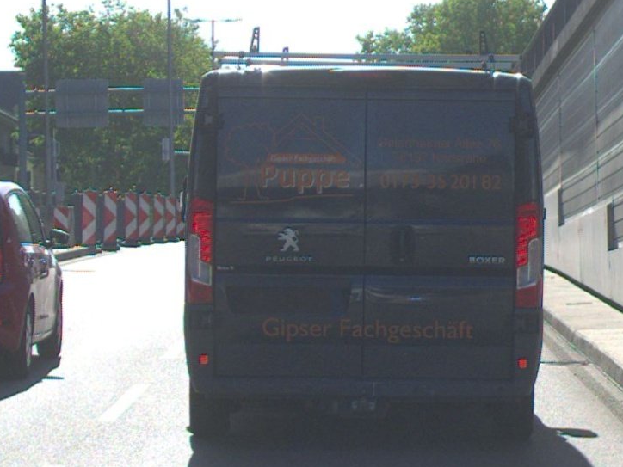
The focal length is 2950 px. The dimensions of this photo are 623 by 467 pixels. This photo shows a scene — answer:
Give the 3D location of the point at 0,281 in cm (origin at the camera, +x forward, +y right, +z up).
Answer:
(2117, -222, -34)

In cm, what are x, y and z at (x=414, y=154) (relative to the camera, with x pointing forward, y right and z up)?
(1604, 56, 43)

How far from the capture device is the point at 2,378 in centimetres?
2195

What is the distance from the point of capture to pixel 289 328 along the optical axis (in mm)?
16082

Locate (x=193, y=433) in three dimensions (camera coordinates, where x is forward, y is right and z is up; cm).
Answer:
(1785, -71, -120)

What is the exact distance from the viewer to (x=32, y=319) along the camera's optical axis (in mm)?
21064

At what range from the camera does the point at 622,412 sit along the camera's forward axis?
19905 millimetres

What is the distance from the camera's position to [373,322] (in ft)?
52.7

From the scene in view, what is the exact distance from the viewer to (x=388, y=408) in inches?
629

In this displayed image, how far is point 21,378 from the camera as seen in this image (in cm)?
2197

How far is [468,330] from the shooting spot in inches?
631

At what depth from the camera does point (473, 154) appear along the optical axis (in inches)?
632
